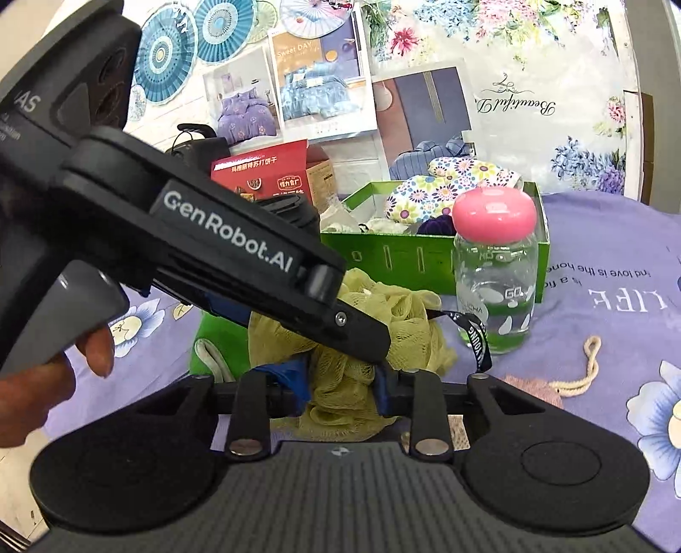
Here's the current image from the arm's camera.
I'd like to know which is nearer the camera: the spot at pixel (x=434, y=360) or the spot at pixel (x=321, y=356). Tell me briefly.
Closer: the spot at pixel (x=321, y=356)

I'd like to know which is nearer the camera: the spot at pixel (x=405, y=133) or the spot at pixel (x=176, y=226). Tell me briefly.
Closer: the spot at pixel (x=176, y=226)

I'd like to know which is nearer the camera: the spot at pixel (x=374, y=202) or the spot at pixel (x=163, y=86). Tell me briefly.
Closer: the spot at pixel (x=374, y=202)

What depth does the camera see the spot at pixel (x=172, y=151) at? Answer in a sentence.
It's about 23 inches away.

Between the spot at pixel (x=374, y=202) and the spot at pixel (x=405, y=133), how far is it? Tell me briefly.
Close to 6 inches.

